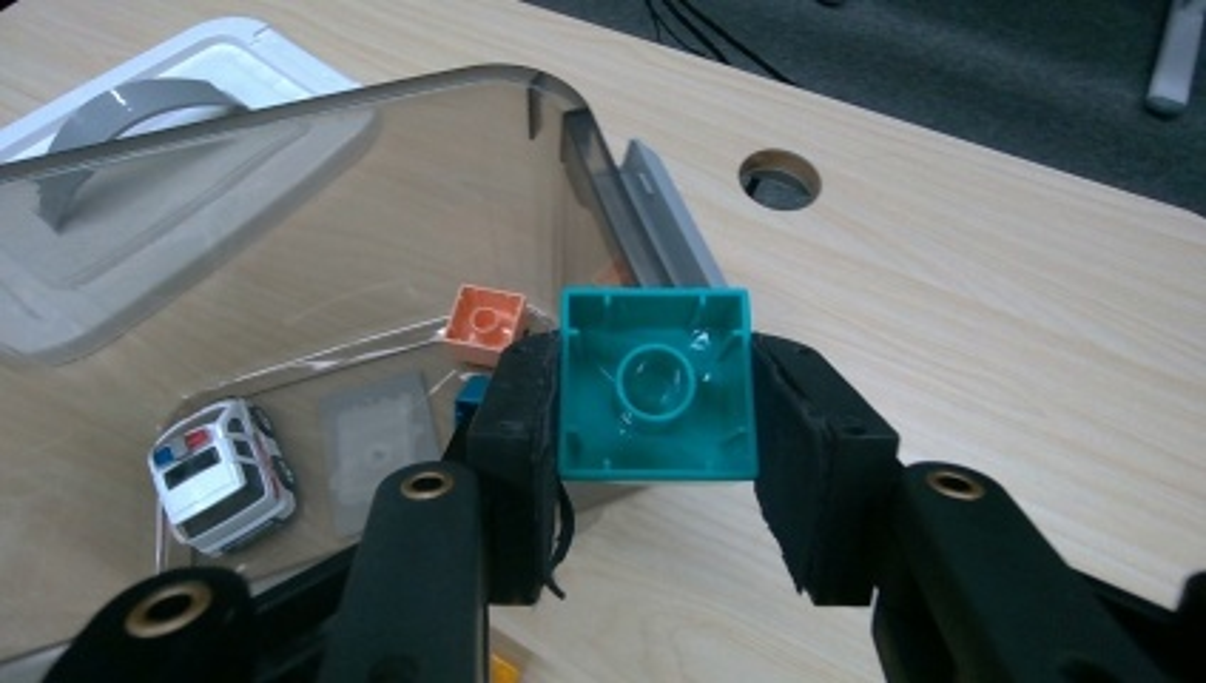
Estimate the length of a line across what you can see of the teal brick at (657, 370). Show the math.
Actual size ≈ 3.1 cm
Opposite edges: (657, 288), (657, 479)
Size in pixels = 479 - 288 = 191 px
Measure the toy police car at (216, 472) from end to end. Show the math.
Actual size ≈ 5.6 cm
Opposite edges: (189, 416), (250, 539)
Size in pixels = √((250 - 189)² + (539 - 416)²) = 137 px
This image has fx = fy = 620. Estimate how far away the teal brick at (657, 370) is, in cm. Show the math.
Depth = focal length · actual size / size in pixels = 620 · 3.1 / 191 = 10.1 cm
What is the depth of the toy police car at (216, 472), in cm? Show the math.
Depth = focal length · actual size / size in pixels = 620 · 5.6 / 137 = 25.3 cm
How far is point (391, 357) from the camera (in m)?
0.307
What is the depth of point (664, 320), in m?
0.105
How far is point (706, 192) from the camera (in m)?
0.364
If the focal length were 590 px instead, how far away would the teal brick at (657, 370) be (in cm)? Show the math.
Depth = focal length · actual size / size in pixels = 590 · 3.1 / 191 = 9.6 cm
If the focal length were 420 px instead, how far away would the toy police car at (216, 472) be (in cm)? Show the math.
Depth = focal length · actual size / size in pixels = 420 · 5.6 / 137 = 17.2 cm
